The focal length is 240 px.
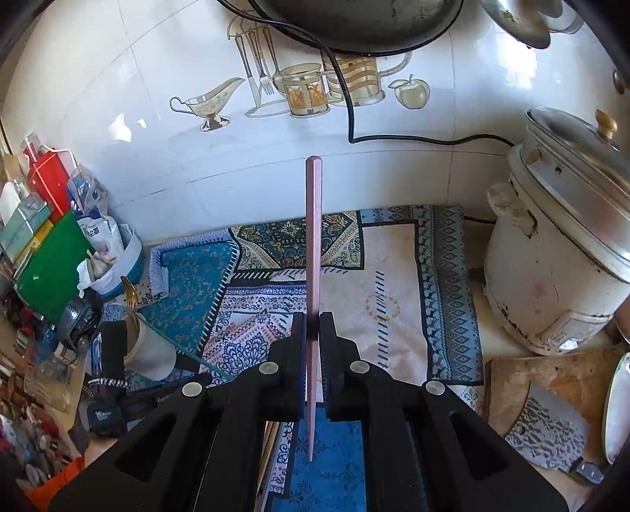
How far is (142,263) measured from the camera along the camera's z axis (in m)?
0.509

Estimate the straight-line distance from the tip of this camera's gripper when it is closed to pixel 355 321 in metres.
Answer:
0.218

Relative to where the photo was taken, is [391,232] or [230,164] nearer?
[230,164]

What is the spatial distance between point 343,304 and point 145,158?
0.442 meters

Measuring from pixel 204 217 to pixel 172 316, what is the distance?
20.6cm

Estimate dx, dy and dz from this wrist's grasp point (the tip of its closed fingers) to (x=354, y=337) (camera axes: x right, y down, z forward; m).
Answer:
(0.063, 0.068, 0.187)

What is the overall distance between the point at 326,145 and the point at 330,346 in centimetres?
29.9

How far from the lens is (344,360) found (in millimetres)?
81

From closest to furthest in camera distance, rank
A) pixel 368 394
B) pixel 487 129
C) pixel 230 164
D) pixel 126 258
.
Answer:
pixel 368 394 < pixel 487 129 < pixel 230 164 < pixel 126 258

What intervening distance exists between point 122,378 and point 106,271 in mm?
466

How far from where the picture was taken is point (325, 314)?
0.373ft

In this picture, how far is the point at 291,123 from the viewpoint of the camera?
0.974 ft

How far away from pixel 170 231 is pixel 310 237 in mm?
512

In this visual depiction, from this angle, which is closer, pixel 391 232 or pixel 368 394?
pixel 368 394

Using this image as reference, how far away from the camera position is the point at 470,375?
0.236 metres

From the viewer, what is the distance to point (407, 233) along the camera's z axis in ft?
1.236

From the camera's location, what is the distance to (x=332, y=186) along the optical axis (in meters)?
0.364

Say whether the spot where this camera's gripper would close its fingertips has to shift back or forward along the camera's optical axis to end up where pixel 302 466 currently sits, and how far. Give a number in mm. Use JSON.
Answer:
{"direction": "forward", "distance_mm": 82}

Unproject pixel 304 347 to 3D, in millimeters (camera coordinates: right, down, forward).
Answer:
(-1, 33, 89)

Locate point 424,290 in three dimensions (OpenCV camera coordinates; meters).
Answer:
(0.178, 0.045, 0.341)

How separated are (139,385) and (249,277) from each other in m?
0.300

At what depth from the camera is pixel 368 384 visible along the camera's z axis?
6.7cm

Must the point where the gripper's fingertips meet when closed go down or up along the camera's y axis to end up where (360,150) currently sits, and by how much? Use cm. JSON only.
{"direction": "up", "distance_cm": 19.1}

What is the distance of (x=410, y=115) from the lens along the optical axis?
0.258 m

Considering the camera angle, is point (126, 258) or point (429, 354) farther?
point (126, 258)

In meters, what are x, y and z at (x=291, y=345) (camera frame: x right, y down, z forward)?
(-0.006, 0.032, 0.088)

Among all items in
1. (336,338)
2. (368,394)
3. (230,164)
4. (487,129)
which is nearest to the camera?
(368,394)
